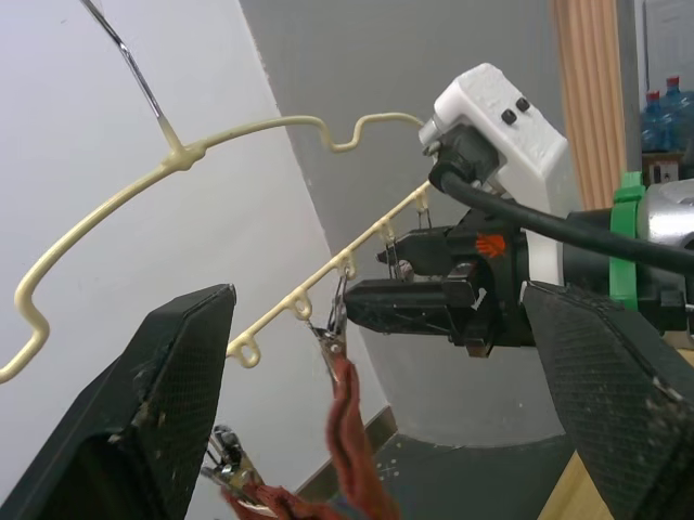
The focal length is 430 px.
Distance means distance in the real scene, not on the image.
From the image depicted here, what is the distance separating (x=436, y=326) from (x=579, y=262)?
62 mm

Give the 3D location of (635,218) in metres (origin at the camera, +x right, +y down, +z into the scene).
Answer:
(0.106, -0.014, 0.151)

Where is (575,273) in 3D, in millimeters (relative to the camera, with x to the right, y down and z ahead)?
(88, 6, 160)

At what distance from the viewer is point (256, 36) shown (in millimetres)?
903

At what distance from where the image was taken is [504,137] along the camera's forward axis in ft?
0.50

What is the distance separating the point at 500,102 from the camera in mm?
157

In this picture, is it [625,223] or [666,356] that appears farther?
[625,223]

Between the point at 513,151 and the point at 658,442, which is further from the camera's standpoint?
the point at 513,151

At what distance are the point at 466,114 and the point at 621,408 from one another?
0.376 feet

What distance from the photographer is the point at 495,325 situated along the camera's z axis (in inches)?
7.04

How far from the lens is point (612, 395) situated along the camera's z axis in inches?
2.78

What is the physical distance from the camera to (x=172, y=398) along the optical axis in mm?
68

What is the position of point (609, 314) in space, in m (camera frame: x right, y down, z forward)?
(0.047, 0.010, 0.074)

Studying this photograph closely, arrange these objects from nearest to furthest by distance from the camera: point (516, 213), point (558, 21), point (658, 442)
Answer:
point (658, 442) < point (516, 213) < point (558, 21)

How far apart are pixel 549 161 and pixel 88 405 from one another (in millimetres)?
159

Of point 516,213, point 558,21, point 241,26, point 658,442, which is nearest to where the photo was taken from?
point 658,442

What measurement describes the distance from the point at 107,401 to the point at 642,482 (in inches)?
3.23

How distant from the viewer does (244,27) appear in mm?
905

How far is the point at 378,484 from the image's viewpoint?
0.16 metres

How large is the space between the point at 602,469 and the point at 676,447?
20 mm

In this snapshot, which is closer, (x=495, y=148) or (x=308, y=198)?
(x=495, y=148)

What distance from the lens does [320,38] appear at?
84.5cm

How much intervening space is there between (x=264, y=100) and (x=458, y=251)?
2.803ft
